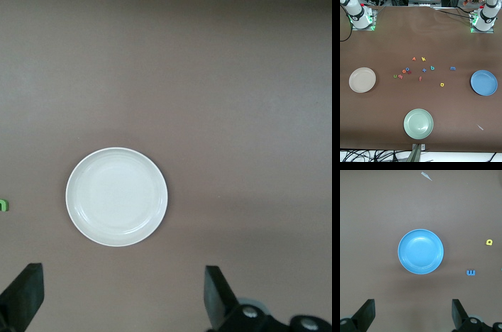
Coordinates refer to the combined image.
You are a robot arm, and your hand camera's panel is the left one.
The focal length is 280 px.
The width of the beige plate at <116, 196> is eight inches.
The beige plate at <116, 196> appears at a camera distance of twenty-two inches.
